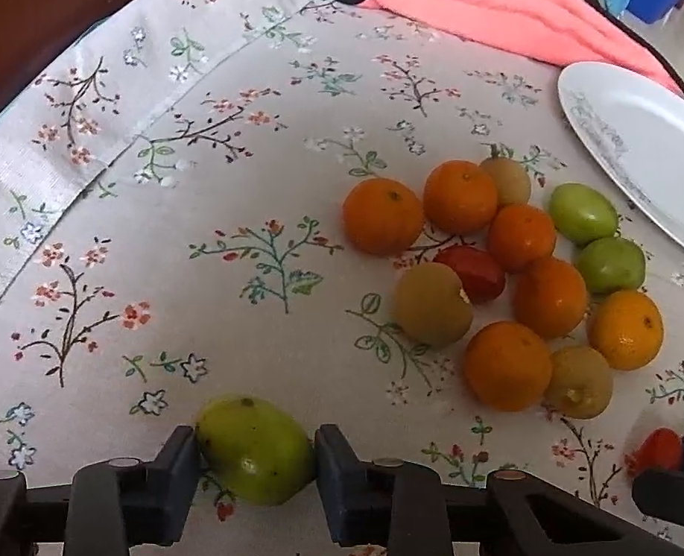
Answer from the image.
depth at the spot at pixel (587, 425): 20.4 cm.
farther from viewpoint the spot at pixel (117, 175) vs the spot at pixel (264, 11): The spot at pixel (264, 11).
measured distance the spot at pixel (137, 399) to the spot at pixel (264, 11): 26.0 cm.
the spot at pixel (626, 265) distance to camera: 22.8 cm.
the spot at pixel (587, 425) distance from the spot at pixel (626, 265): 7.4 cm.
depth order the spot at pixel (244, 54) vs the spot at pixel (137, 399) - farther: The spot at pixel (244, 54).
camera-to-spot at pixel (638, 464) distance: 19.1 cm.
